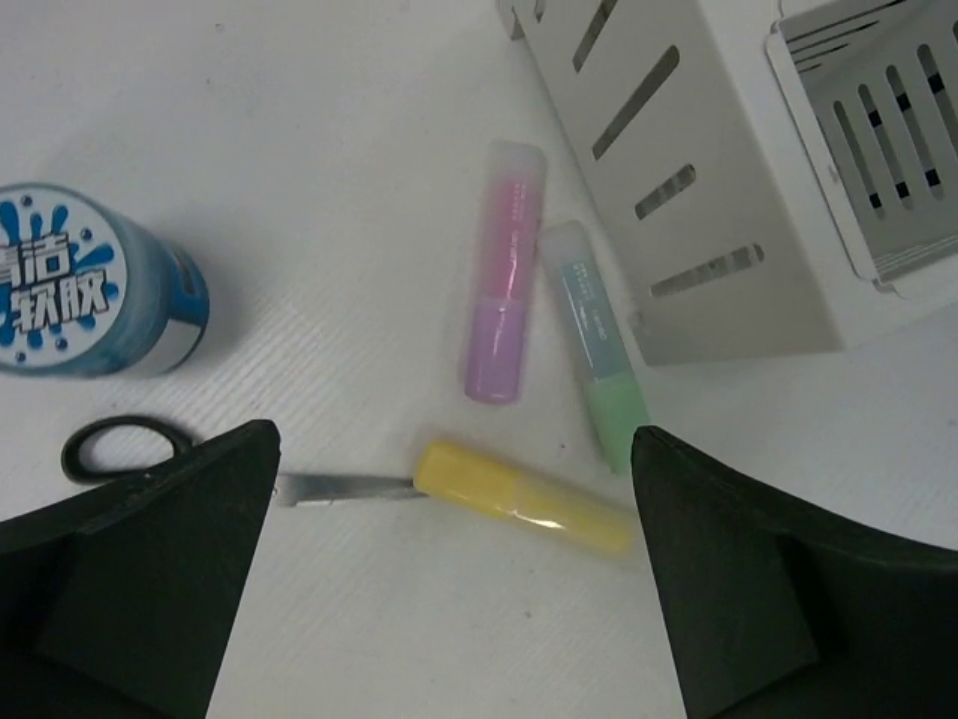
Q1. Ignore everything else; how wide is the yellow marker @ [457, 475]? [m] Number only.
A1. 0.021

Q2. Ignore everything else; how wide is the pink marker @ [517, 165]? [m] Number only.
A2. 0.024

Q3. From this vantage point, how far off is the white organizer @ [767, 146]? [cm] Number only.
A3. 15.0

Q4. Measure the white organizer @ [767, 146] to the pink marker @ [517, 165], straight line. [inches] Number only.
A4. 5.3

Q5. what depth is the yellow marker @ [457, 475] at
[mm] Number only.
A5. 251

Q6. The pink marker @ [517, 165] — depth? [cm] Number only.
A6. 26.7

